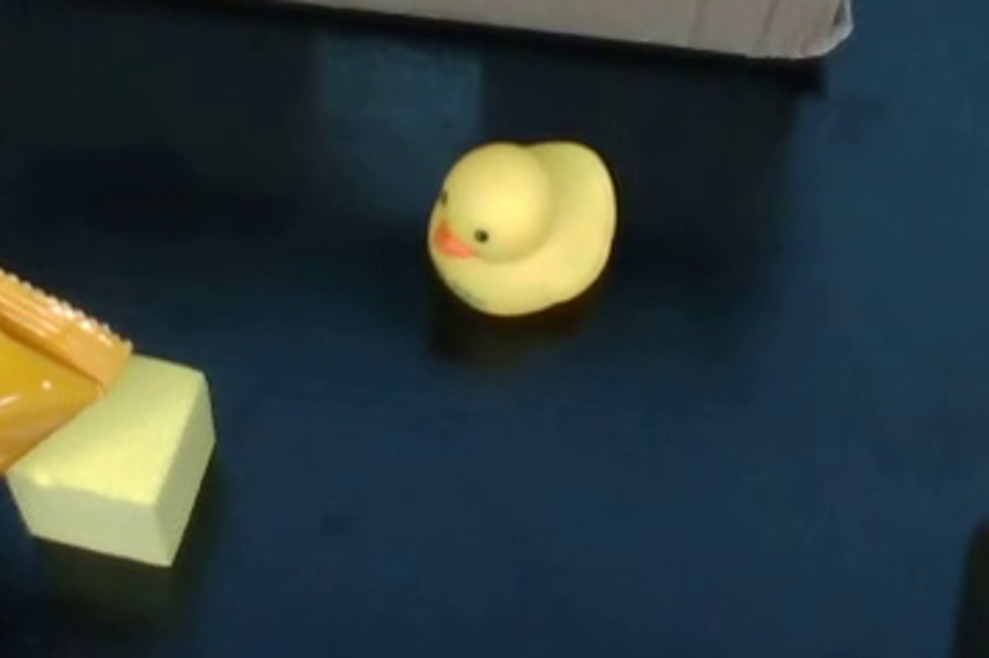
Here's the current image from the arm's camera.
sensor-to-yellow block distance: 36.9 cm
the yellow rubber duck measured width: 4.9 cm
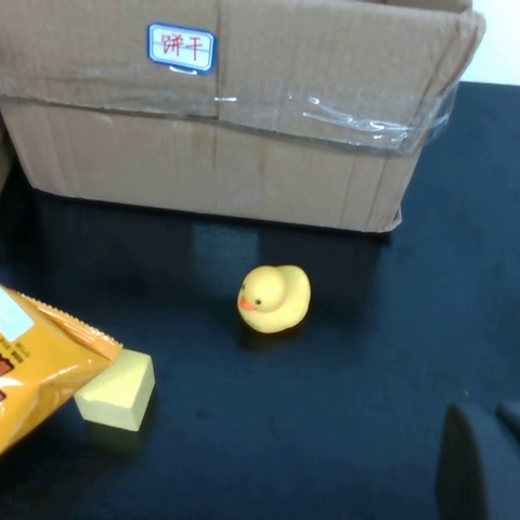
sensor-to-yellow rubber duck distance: 41.7 cm
